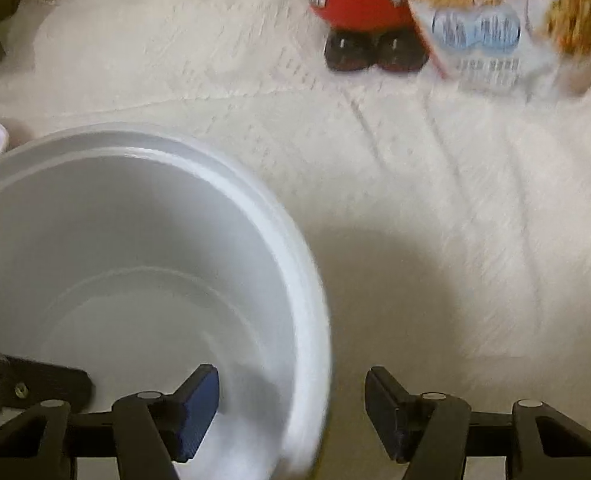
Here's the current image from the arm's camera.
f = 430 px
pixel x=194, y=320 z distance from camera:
164 millimetres.
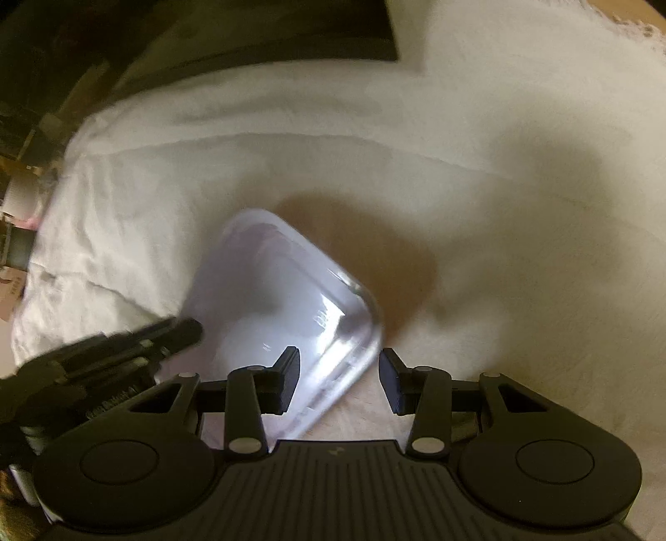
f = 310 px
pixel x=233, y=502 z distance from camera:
39 millimetres.
